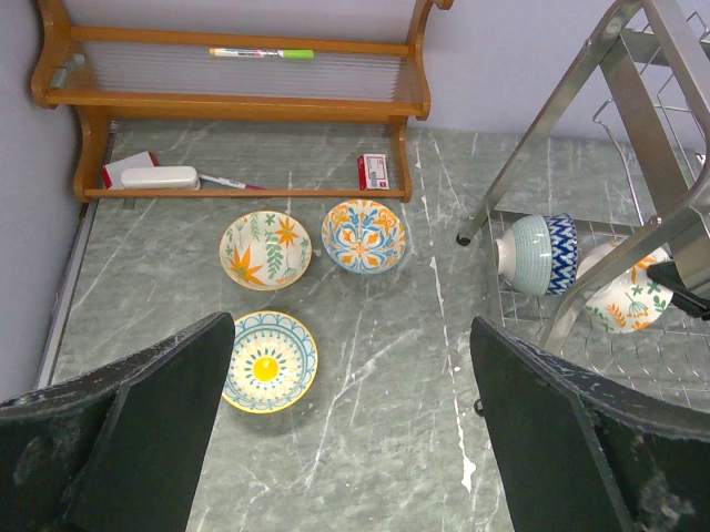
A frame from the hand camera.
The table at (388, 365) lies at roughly 0.588 metres from the camera.
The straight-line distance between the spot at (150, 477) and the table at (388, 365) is 0.511 metres.
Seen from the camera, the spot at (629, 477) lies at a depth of 0.062 metres.
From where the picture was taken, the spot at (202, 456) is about 0.123 metres away.
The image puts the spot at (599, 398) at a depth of 0.080 metres.
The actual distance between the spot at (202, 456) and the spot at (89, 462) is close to 0.056 metres.
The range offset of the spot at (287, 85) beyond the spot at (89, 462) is 0.609 metres.
